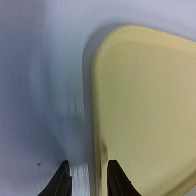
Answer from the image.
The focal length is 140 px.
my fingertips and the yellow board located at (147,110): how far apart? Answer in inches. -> 2.6
